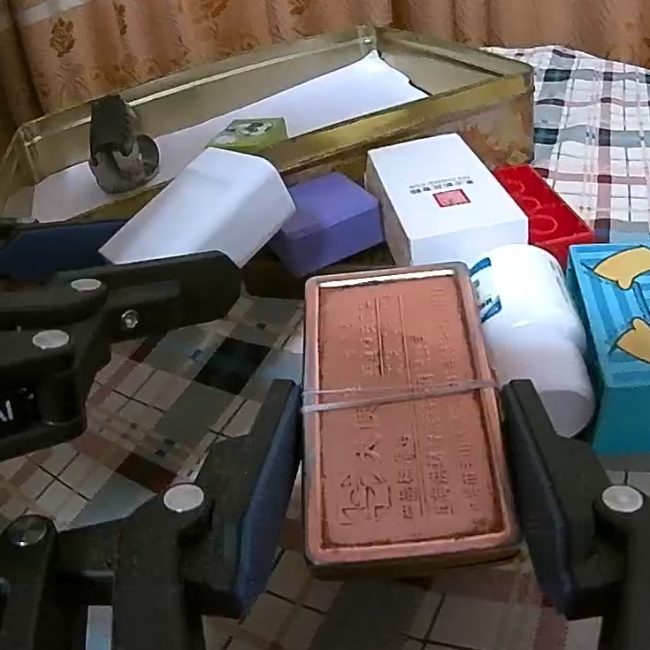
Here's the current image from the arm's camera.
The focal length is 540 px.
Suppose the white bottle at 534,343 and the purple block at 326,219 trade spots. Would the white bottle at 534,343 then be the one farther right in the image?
no
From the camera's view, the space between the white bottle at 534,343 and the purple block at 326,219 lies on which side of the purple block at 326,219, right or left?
right
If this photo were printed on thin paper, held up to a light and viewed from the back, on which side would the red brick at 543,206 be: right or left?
left
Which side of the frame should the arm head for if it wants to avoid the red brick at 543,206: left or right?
left
